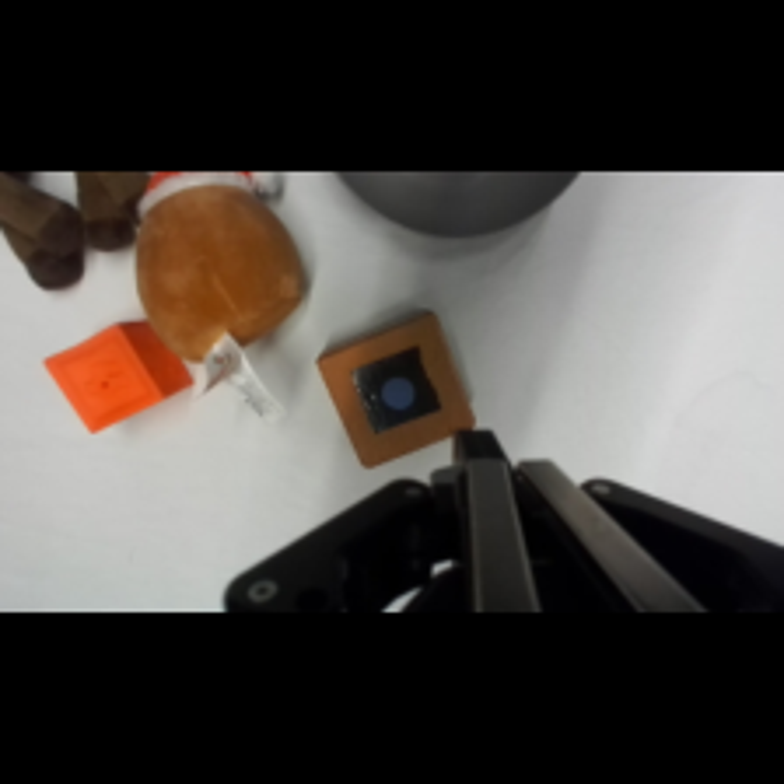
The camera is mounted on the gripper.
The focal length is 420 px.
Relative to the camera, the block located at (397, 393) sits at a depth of 0.298m.
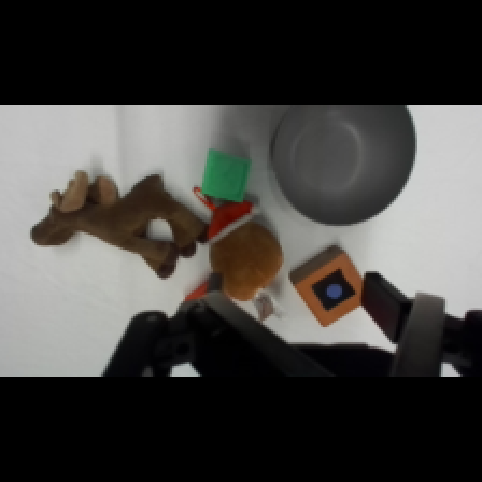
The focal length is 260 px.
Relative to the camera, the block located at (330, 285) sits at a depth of 0.385m.
